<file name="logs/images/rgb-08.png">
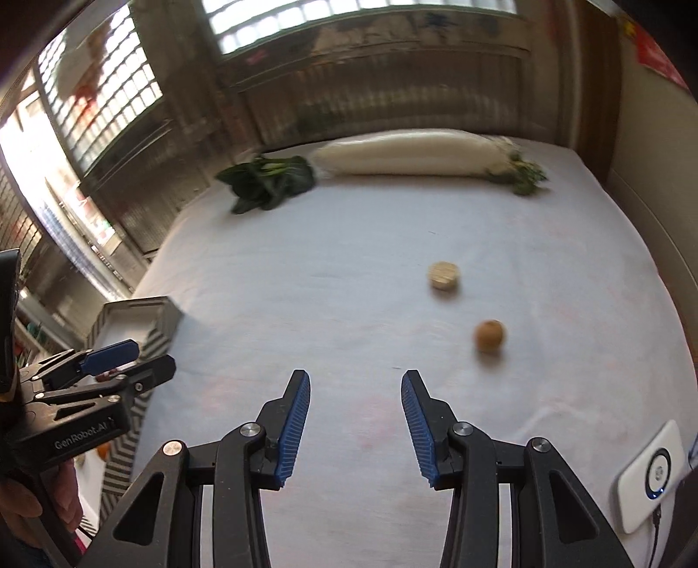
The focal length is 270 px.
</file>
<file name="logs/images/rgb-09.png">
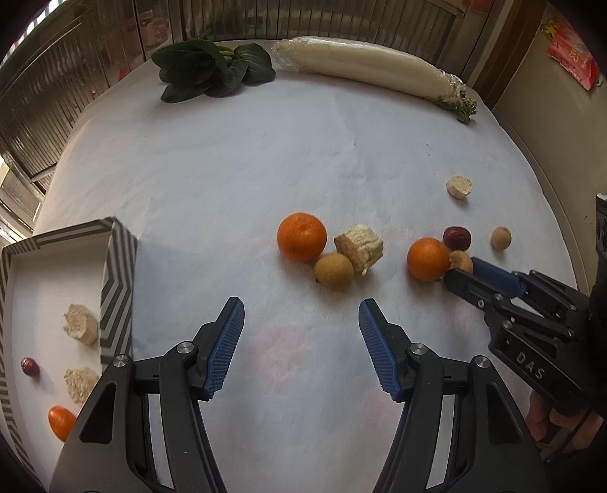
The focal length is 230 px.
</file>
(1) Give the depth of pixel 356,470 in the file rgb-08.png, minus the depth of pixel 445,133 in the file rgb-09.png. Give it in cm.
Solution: -9.3 centimeters
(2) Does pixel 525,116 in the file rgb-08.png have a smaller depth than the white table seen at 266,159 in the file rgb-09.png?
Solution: No
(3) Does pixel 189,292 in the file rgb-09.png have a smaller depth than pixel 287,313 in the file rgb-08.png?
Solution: Yes
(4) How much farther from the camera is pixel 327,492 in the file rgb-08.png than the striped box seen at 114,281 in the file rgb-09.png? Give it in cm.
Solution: 4.1 centimeters
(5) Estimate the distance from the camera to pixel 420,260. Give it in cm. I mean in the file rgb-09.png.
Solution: 14.6 centimeters
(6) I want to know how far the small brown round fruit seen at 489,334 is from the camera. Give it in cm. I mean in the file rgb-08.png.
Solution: 17.7 centimeters
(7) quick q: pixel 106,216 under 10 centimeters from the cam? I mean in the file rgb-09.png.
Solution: No
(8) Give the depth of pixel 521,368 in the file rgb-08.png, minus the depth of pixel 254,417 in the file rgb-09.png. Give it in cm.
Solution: 5.9 centimeters
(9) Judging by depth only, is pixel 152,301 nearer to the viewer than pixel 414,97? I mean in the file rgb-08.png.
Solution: Yes
